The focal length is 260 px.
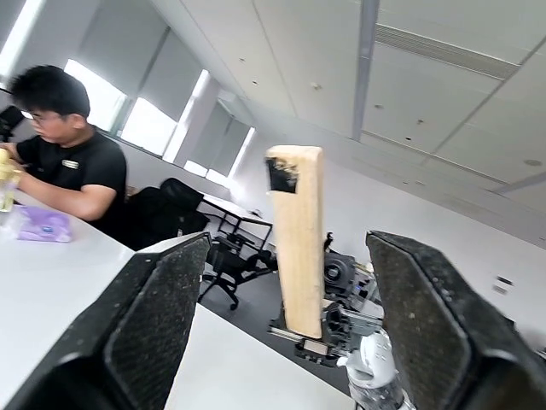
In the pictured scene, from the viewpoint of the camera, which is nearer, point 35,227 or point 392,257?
point 392,257

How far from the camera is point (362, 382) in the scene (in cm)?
31.7

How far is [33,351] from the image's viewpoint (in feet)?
1.213

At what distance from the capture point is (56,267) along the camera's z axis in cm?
58.6

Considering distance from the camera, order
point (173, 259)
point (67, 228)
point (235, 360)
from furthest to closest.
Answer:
point (67, 228)
point (235, 360)
point (173, 259)

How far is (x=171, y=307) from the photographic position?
7.0 centimetres

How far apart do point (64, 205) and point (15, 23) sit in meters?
2.417

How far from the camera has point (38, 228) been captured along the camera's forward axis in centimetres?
64.4

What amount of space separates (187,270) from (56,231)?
82.2 cm

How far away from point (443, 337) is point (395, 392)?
1.125 ft

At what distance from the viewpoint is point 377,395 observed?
320mm

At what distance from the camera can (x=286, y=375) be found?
591 millimetres

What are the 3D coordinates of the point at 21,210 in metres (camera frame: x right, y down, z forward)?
(-0.640, -0.028, 0.630)

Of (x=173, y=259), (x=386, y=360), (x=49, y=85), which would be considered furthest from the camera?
(x=49, y=85)

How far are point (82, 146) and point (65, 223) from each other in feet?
1.579

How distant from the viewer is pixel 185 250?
0.079 m

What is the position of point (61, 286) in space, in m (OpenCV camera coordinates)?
(-0.455, 0.133, 0.533)

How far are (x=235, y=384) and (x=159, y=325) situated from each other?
1.702 ft

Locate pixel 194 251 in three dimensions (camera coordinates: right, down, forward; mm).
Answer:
(-30, 10, 87)

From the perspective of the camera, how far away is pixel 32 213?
647 millimetres

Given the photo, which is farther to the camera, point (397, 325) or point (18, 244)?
point (18, 244)

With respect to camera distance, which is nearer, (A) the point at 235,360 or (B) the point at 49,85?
(A) the point at 235,360
